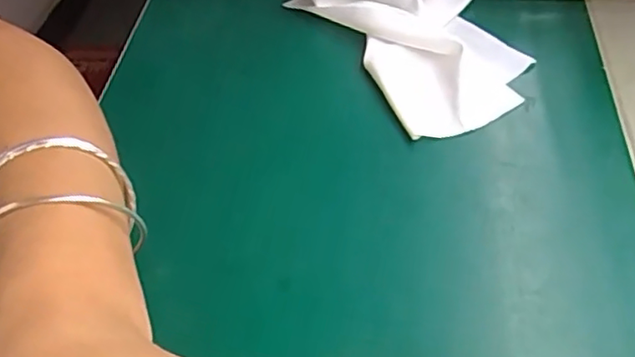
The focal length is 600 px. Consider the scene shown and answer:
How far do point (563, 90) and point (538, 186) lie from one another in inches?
2.99

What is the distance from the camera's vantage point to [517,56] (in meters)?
0.352

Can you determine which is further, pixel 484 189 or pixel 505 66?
pixel 505 66

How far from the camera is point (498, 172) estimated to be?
30.1 centimetres

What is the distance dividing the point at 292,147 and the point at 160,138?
0.087 m

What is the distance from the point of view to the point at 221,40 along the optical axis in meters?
0.410

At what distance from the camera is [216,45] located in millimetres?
409

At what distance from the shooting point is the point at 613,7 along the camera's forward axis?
1.241 feet

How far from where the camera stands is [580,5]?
0.384 meters

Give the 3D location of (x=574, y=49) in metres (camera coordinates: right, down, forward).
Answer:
(0.160, -0.080, 0.363)

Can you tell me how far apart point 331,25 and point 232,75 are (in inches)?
2.82

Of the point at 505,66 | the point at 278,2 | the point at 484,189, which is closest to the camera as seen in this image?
the point at 484,189

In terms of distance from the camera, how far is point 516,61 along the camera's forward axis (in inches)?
13.81

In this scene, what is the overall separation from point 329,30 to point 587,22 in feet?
0.553

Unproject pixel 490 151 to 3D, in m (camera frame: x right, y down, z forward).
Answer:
(0.091, -0.014, 0.309)

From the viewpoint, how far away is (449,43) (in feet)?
1.127

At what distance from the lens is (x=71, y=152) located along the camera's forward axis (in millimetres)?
252

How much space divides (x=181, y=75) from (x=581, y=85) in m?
0.248

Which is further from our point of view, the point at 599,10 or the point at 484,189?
the point at 599,10

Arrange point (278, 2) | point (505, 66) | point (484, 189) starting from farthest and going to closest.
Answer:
point (278, 2) > point (505, 66) > point (484, 189)

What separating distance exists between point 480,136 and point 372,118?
0.204 feet

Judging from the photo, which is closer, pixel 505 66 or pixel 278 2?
pixel 505 66

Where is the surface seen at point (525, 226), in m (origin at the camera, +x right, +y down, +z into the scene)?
(0.100, 0.023, 0.280)
